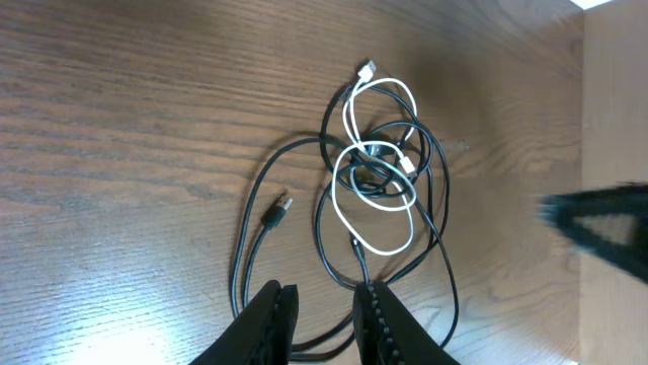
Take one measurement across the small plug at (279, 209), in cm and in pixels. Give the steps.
True size: about 3.5 cm
Opposite edges: (264, 225), (291, 199)
Size in pixels = sqrt((291 - 264)^2 + (225 - 199)^2) = 37 px
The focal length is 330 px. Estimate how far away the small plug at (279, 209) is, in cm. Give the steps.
Distance = focal length * true size / size in pixels = 330 * 3.5 / 37 = 31.2 cm
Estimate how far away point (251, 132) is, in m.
0.287
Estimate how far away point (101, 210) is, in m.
0.225
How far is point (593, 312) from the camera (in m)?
0.746
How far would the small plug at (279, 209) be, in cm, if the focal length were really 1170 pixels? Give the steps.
Distance = focal length * true size / size in pixels = 1170 * 3.5 / 37 = 110.7 cm
